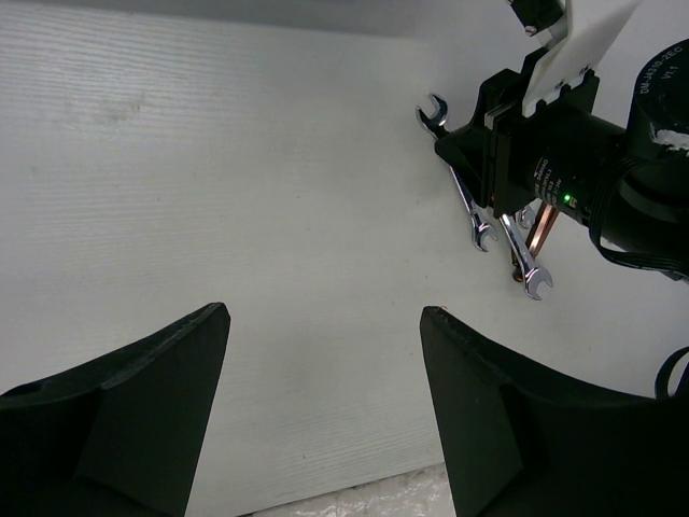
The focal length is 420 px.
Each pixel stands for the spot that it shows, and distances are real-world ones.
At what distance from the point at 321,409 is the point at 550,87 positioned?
293mm

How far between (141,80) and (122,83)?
0.012m

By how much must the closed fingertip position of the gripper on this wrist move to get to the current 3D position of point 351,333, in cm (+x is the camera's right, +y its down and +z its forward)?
(1.5, 4.2, 21.3)

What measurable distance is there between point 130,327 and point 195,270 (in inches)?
2.41

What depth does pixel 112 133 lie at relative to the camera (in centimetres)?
28.1

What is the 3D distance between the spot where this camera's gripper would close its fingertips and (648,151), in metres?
0.167

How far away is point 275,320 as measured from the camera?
339 millimetres

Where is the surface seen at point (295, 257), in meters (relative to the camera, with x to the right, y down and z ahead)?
(-0.036, -0.006, 0.336)

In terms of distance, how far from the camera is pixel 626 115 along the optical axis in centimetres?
43.0

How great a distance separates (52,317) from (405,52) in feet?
1.087

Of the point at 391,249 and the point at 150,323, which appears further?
the point at 391,249

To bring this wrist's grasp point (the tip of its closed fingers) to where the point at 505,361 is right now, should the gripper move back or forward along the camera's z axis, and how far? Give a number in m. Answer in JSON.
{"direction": "back", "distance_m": 0.058}

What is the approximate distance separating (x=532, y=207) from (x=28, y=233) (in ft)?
1.364

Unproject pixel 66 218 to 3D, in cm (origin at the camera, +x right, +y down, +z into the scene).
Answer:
(-18.4, -3.2, 28.0)

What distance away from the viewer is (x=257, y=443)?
350 millimetres

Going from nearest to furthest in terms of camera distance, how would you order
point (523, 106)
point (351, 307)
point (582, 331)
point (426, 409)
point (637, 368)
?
point (523, 106) < point (351, 307) < point (426, 409) < point (582, 331) < point (637, 368)

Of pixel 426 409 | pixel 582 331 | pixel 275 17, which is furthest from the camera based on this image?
pixel 582 331

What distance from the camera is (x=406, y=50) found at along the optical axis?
0.341 m

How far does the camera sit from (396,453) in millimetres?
398

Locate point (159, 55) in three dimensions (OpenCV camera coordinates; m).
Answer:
(-0.123, -0.143, 0.283)

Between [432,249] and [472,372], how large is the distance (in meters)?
0.290

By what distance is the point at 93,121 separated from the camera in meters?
0.276

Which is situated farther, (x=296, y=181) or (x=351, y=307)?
(x=351, y=307)

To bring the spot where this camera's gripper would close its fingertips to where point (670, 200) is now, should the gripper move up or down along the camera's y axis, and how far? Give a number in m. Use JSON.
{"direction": "up", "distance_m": 0.047}

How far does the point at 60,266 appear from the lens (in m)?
0.283

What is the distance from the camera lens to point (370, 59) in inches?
13.09
